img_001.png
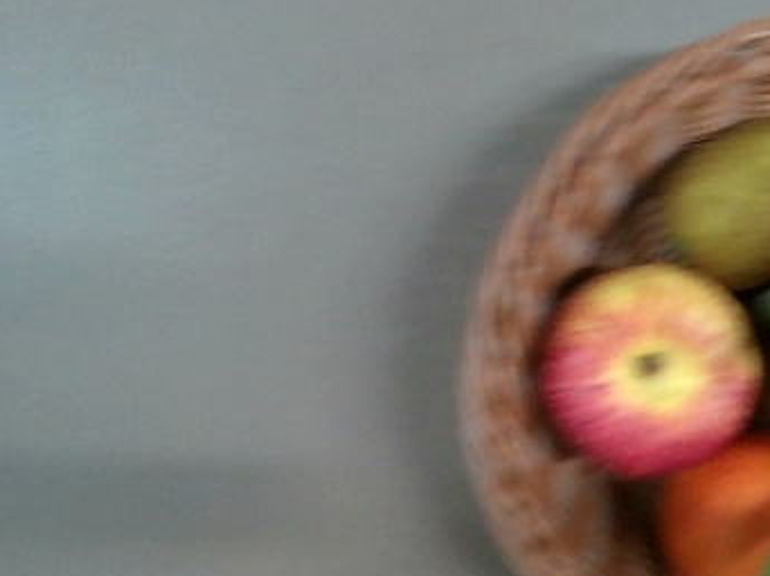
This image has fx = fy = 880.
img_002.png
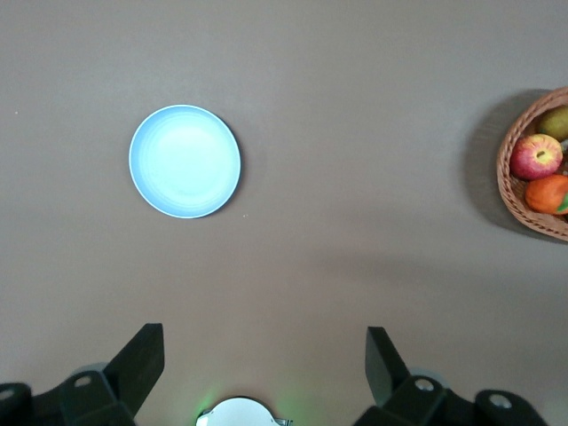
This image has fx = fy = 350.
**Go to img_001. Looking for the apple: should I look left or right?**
Right

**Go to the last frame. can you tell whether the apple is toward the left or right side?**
Right

